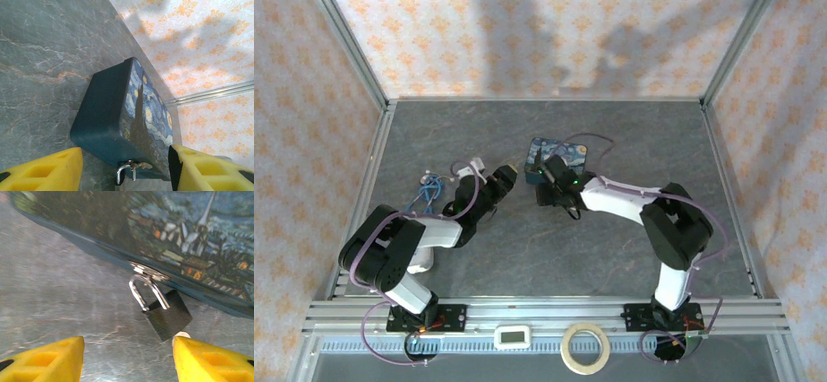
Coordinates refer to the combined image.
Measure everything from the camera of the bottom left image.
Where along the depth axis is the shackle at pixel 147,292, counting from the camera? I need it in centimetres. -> 13.9 cm
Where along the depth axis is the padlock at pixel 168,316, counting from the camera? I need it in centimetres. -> 11.8 cm
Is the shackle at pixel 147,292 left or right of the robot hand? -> right
